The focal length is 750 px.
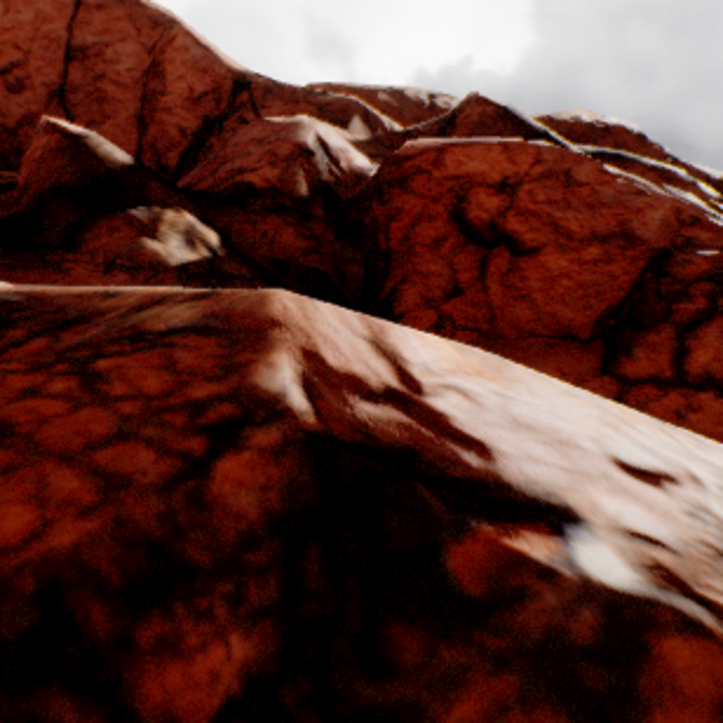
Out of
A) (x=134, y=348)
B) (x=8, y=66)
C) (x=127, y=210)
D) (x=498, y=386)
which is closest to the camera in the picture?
(x=134, y=348)

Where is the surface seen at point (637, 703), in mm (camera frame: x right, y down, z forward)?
(1192, 1514, 3941)

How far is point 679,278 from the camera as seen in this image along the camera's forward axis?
46.9 feet

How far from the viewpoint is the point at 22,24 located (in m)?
25.3

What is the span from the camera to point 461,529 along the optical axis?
13.5ft

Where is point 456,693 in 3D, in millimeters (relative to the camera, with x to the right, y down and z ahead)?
(400, 1541, 3928)

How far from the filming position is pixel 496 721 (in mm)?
3907

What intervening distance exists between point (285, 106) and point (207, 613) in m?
22.6

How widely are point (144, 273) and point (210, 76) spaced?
14.8m

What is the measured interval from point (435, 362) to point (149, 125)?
2108 centimetres

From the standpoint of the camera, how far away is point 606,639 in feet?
13.1

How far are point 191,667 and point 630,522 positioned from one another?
273cm

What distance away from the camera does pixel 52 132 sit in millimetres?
15806

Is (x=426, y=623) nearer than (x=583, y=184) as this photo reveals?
Yes

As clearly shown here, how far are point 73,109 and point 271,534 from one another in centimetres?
2513

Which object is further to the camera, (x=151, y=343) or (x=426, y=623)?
(x=151, y=343)

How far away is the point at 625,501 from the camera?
5.25 m

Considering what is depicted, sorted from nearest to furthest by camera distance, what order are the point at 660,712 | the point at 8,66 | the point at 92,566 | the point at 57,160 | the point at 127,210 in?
the point at 92,566 < the point at 660,712 < the point at 127,210 < the point at 57,160 < the point at 8,66

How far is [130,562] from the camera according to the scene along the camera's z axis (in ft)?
12.0

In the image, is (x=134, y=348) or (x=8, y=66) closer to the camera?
(x=134, y=348)

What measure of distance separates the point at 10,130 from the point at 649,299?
21158 millimetres

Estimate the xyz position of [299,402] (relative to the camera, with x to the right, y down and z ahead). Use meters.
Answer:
(-0.39, 0.22, 4.48)

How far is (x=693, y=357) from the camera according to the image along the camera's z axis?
13575mm
